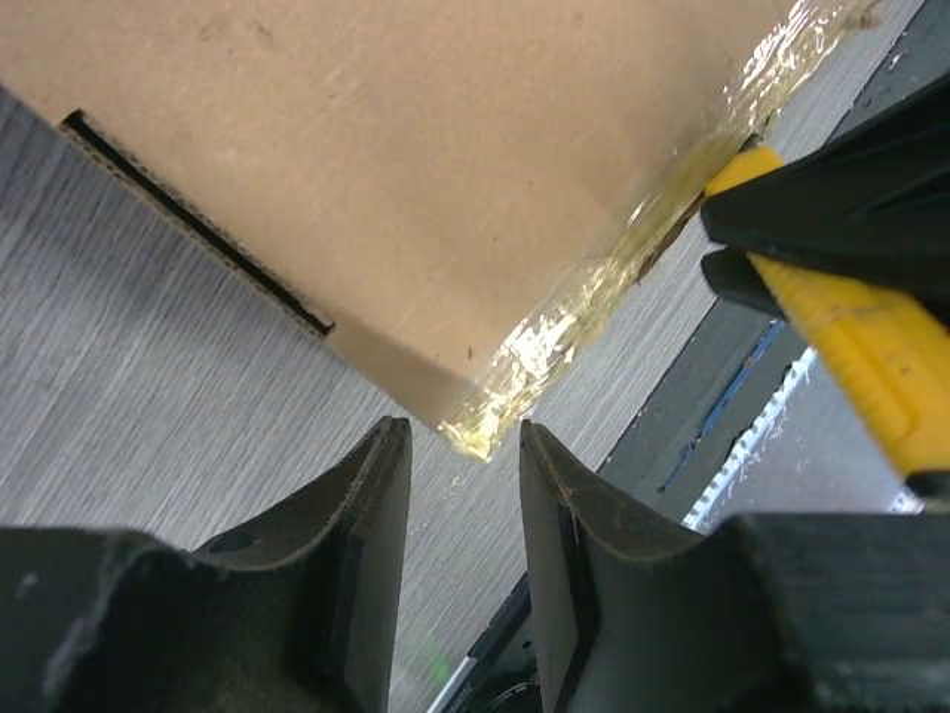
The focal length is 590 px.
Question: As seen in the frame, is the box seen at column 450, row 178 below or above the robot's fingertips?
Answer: above

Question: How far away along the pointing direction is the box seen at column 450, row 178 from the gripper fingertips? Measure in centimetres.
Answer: approximately 3.2 centimetres

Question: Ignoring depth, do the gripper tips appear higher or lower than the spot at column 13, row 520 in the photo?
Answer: higher

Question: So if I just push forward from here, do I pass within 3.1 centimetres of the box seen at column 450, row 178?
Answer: nope

